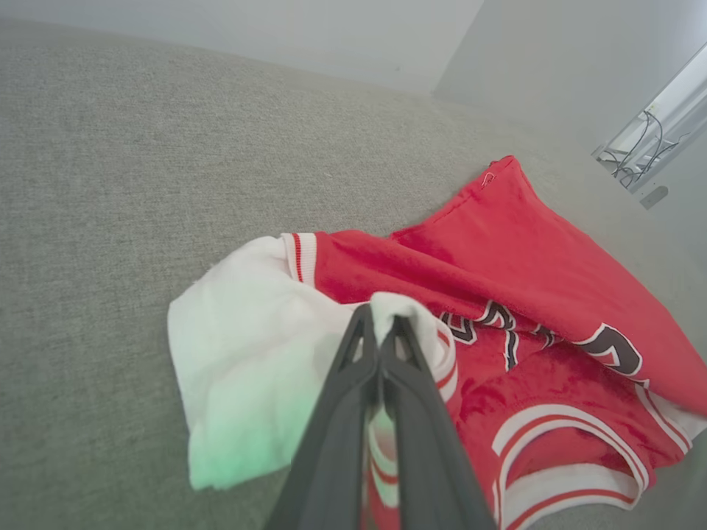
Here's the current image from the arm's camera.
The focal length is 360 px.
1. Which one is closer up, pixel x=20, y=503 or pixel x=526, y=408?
pixel x=20, y=503
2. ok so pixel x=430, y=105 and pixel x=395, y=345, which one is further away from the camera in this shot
pixel x=430, y=105
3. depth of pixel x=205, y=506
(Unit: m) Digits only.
0.125
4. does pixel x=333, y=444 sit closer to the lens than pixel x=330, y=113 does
Yes
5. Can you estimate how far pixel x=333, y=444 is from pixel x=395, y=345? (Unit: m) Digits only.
0.026
